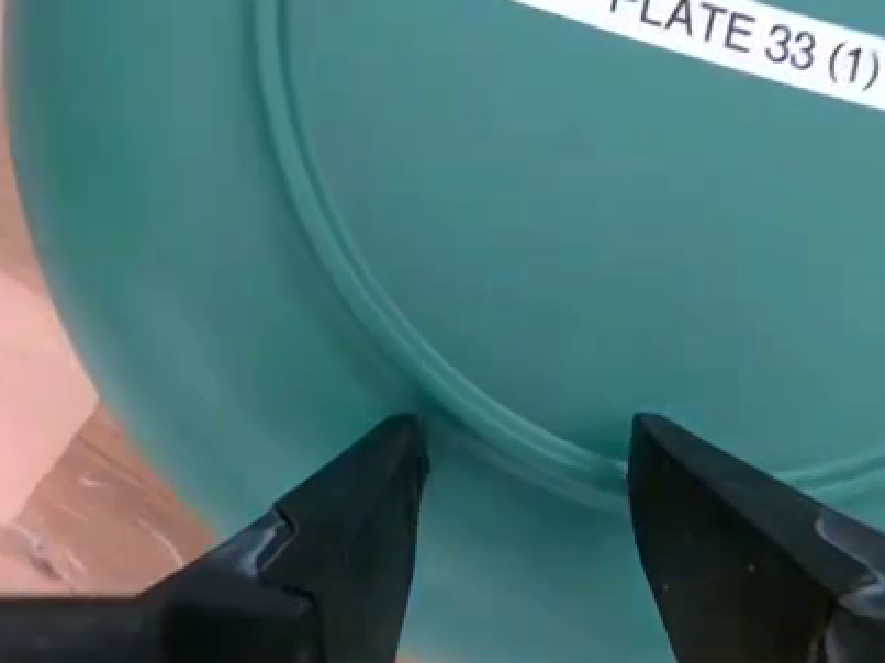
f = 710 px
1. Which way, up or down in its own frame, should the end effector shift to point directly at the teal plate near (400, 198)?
It's up in the gripper's frame.
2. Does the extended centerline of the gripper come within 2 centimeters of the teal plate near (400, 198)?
nope
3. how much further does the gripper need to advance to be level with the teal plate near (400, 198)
26 millimeters ahead.
